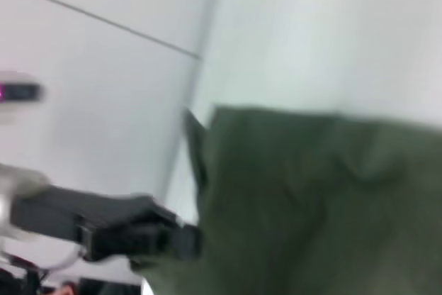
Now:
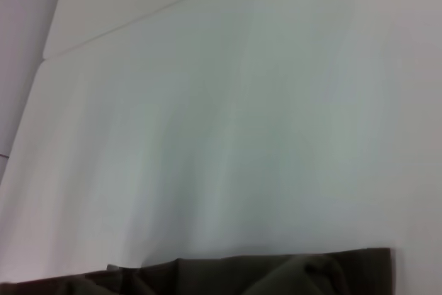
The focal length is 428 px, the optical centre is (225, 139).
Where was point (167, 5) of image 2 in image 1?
out of view
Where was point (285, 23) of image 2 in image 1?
out of view
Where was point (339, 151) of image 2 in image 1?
out of view
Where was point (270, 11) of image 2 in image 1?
out of view
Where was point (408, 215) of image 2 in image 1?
out of view
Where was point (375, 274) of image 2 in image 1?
out of view
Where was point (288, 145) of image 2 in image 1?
out of view
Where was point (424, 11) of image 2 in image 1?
out of view
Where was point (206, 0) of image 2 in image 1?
out of view
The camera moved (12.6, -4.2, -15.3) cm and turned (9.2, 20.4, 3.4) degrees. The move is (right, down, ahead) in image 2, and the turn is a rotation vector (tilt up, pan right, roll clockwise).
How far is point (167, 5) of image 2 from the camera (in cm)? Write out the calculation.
Same point in image 1: out of view, so can't triangulate
Depth: about 57.0 cm
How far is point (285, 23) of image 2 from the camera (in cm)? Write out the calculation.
Same point in image 1: out of view, so can't triangulate
Depth: about 40.0 cm
